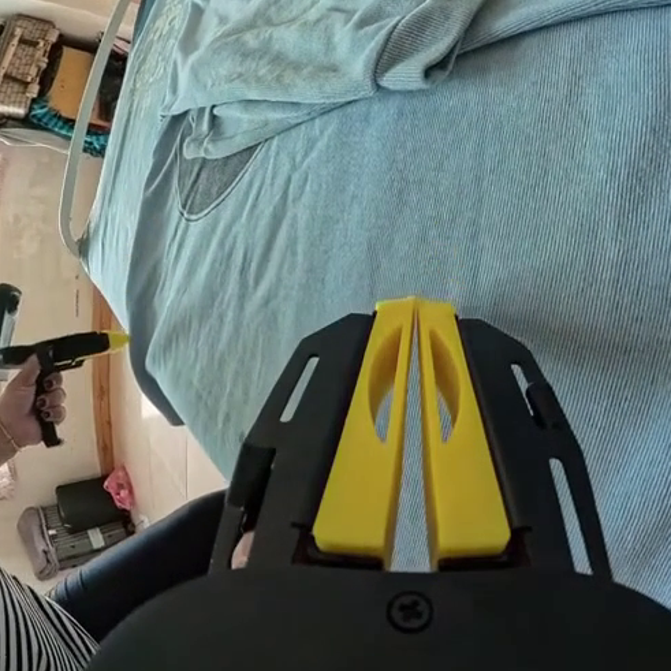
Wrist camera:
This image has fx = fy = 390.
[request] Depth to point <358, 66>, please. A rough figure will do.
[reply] 23 centimetres.
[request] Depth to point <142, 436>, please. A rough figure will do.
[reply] 278 centimetres.
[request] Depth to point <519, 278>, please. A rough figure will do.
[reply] 18 centimetres.
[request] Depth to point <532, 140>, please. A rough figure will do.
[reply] 17 centimetres.
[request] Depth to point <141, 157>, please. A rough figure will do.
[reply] 67 centimetres.
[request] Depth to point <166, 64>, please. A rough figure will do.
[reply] 64 centimetres.
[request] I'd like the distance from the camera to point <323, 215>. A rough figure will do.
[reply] 30 centimetres.
